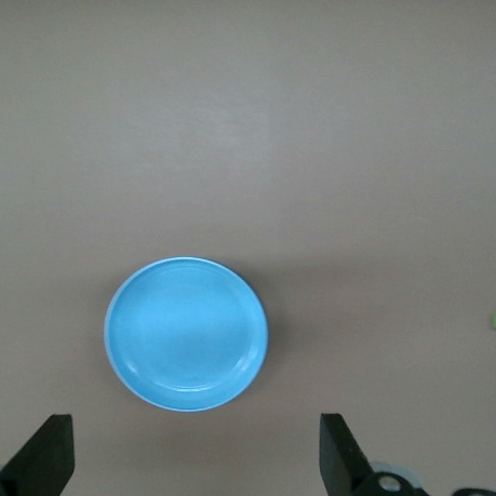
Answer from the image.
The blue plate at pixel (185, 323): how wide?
19.9 centimetres
